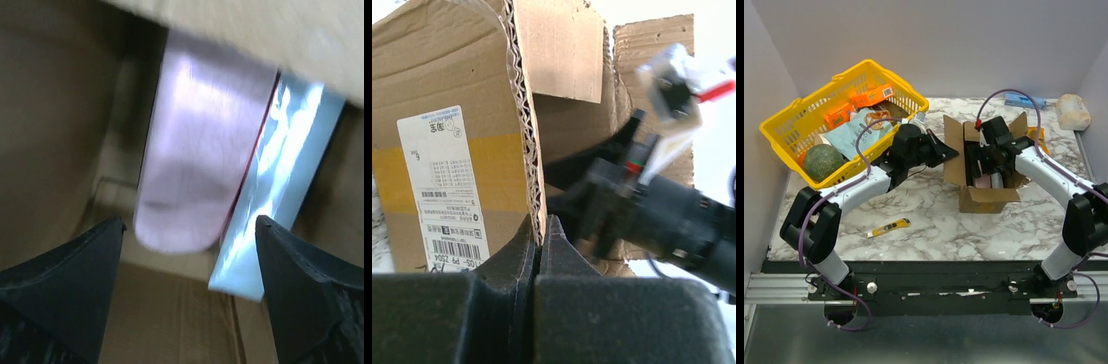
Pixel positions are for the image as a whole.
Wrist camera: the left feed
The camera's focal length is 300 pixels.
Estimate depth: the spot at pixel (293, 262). 9.0 centimeters
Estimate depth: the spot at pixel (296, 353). 8.9 centimeters
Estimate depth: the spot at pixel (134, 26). 21.2 centimeters
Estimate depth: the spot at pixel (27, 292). 7.1 centimeters
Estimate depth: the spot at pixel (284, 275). 9.9 centimeters
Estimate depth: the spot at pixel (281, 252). 10.2 centimeters
